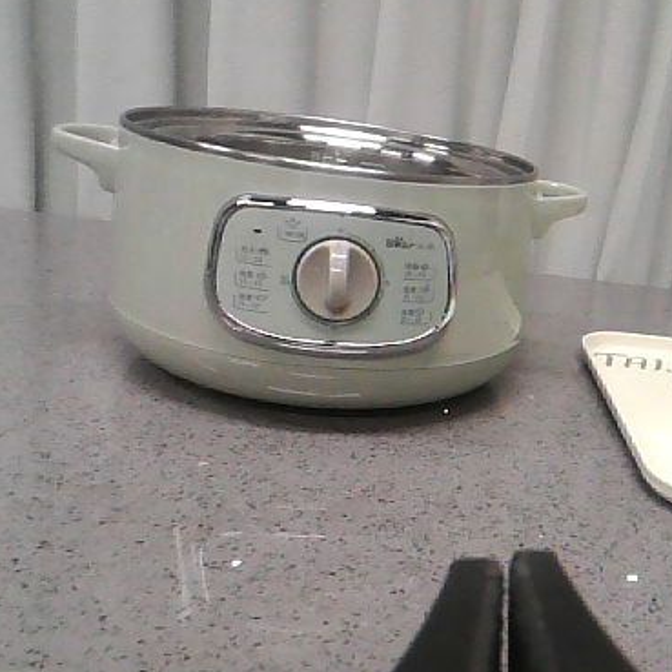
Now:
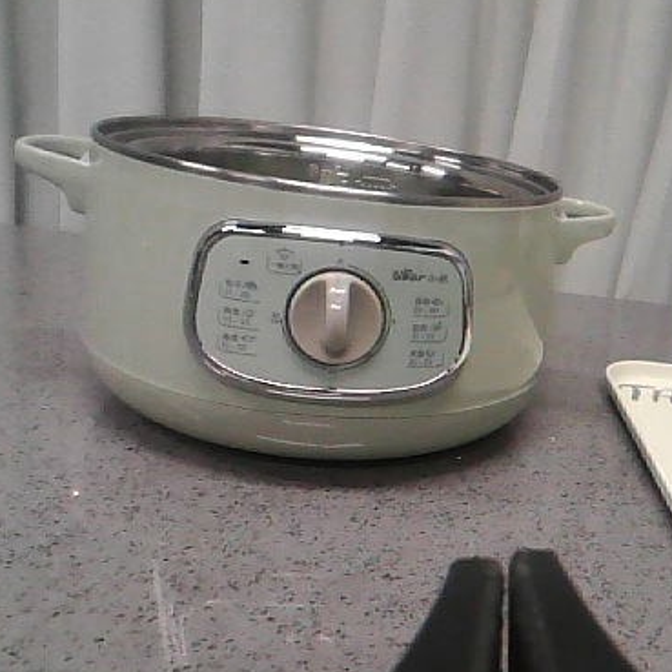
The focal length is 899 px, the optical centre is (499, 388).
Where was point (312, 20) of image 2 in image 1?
[312, 20]
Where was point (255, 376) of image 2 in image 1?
[267, 330]
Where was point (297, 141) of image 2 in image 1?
[301, 130]
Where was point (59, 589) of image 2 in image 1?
[102, 505]
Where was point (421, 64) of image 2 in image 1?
[414, 61]
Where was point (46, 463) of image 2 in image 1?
[83, 409]
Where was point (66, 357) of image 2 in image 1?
[93, 325]
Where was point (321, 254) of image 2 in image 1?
[324, 223]
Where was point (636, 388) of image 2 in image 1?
[610, 356]
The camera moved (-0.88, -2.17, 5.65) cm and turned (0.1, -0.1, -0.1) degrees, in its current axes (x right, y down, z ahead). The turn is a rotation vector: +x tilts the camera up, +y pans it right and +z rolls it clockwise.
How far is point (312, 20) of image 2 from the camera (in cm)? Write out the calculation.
Same point in image 1: (312, 20)
Lens distortion: small
Without the rotation = (312, 20) rotated by (-0.1, 0.1, 0.1) degrees = (314, 22)
Parallax in x = 314 - 312 = 2 px, too small to triangulate
Depth by eye ≈ 76.3 cm
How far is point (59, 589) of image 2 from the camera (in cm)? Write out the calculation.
Same point in image 1: (102, 505)
Lens distortion: small
Without the rotation = (102, 505) rotated by (-0.1, 0.1, 0.1) degrees = (104, 506)
Parallax in y = 506 - 589 = -83 px
Pixels from centre = 506 - 388 = 118 px
Depth = (focal length · move down - pixels from centre · move ahead) / parallax = (899 · (-2.17) - 118 · 5.65) / (-83) = (-1950.83 - 666.7) / (-83) = -2617.53 / (-83) = 31.5 cm
